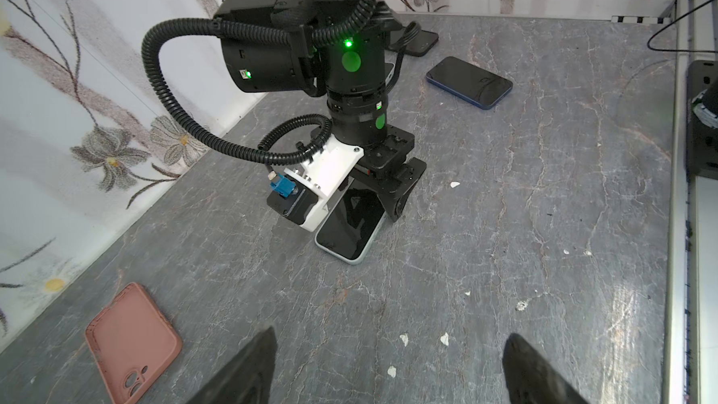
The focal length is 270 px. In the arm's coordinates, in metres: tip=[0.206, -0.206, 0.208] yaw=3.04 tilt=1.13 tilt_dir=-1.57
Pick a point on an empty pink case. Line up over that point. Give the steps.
Empty pink case: at (132, 342)
Going straight down, the gripper lands at: (435, 384)
Gap right in the picture ≈ -0.373 m
Gap up in the picture ≈ 0.049 m
Picture right, in the arm's axes = (cos(yaw), sin(yaw)) = (cos(3.04), sin(3.04)) = (-0.995, 0.101)
Picture up, in the arm's axes = (-sin(yaw), cos(yaw)) = (-0.101, -0.995)
Move = gap right · picture right + gap up · picture up = -0.373 · (-0.995, 0.101) + 0.049 · (-0.101, -0.995) = (0.366, -0.086) m
New position = tip + move = (0.206, -0.206) + (0.366, -0.086) = (0.572, -0.292) m
Distance to move = √(0.366² + (-0.086)²) = 0.376 m
Lined up already (within 0.02 m)? 0.376 ≥ 0.02, so no
